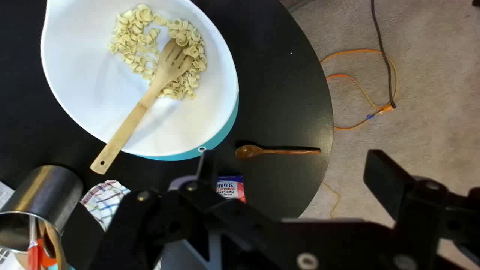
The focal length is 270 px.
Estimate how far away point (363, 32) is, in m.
1.34
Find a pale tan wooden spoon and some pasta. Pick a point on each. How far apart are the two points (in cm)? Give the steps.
Pale tan wooden spoon: pixel (175, 62), depth ≈ 53.4 cm
Pasta: pixel (132, 43), depth ≈ 52.7 cm
Difference in the image plane ≈ 8.8 cm
Depth difference = 53.4 - 52.7 = 0.7 cm
Straight-line distance = sqrt(difference in the image plane^2 + depth difference^2) = sqrt(8.8^2 + 0.7^2) = 8.8 cm
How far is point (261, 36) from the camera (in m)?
0.56
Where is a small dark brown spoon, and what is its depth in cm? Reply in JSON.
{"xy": [249, 151], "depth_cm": 70.6}
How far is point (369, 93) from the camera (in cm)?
152.5
